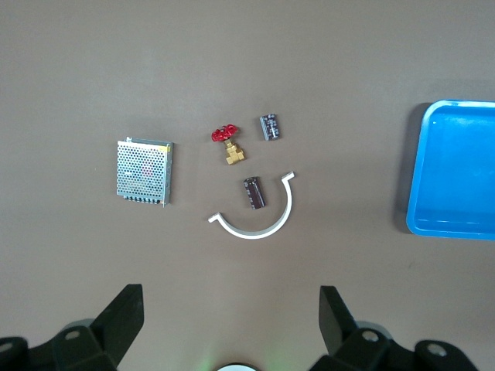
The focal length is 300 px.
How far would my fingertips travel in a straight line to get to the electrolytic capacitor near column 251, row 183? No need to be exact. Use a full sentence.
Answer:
The distance from the fingertips to the electrolytic capacitor near column 251, row 183 is 44 cm.
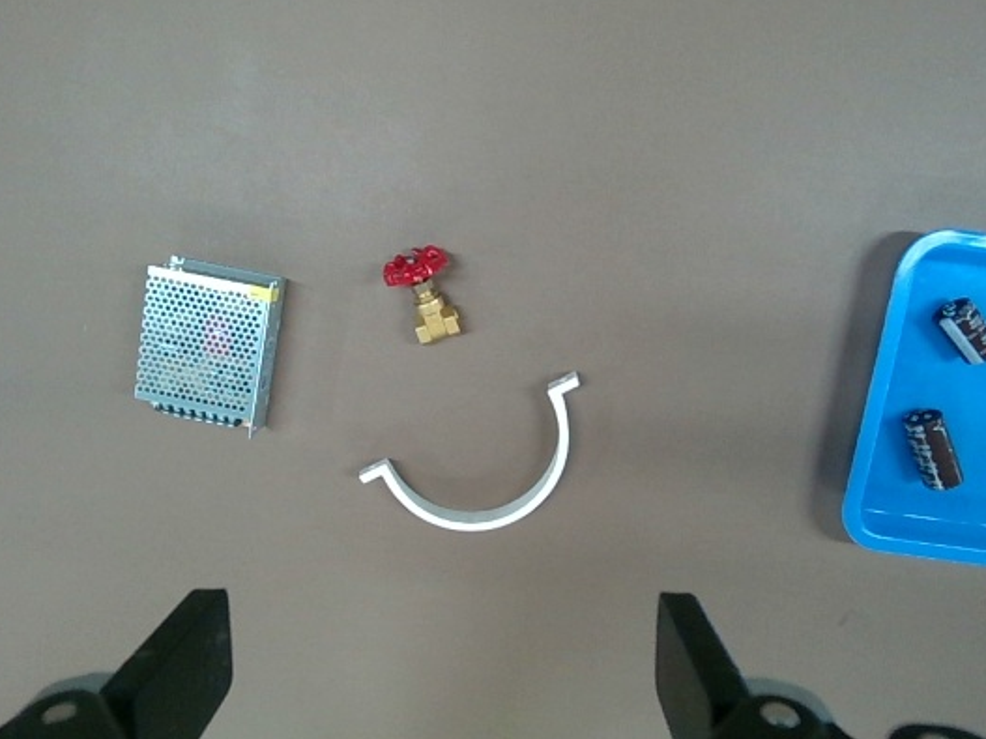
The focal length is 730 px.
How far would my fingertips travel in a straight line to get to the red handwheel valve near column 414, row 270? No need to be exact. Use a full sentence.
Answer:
The distance from the fingertips to the red handwheel valve near column 414, row 270 is 41 cm.
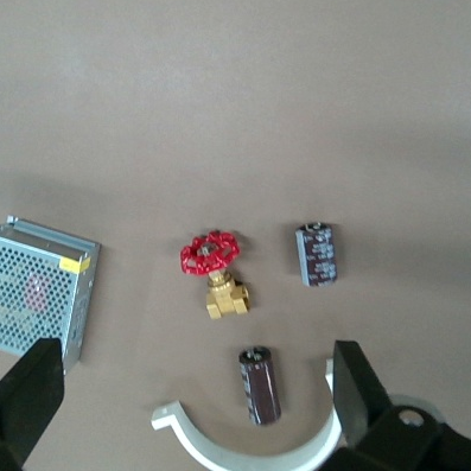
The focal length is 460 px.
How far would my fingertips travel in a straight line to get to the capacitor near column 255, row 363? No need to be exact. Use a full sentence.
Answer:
The distance from the fingertips to the capacitor near column 255, row 363 is 26 cm.
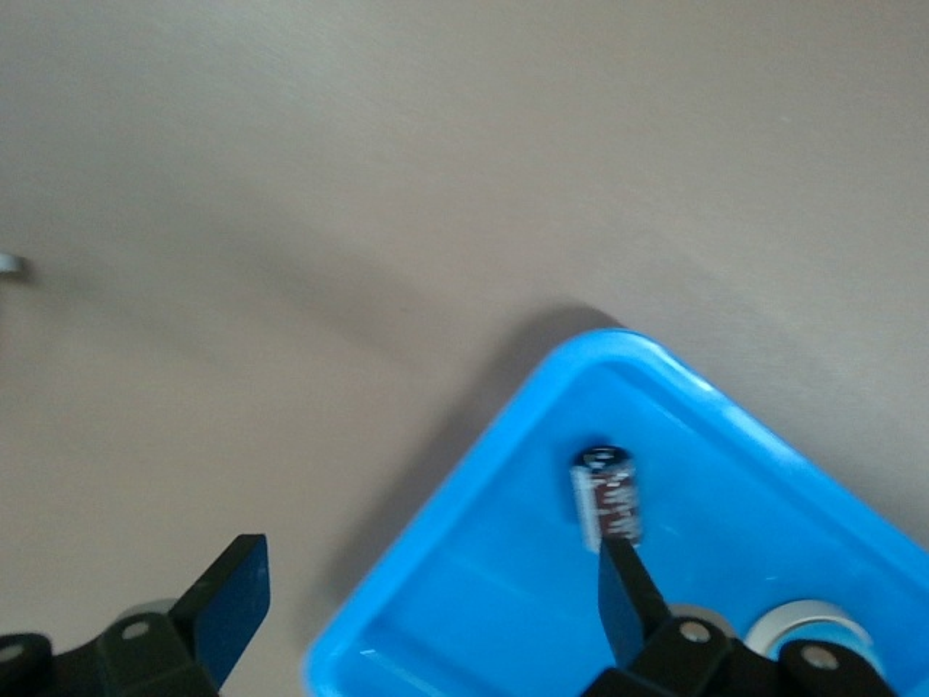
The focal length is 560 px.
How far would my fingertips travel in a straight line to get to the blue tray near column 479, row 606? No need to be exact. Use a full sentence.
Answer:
The distance from the fingertips to the blue tray near column 479, row 606 is 17 cm.
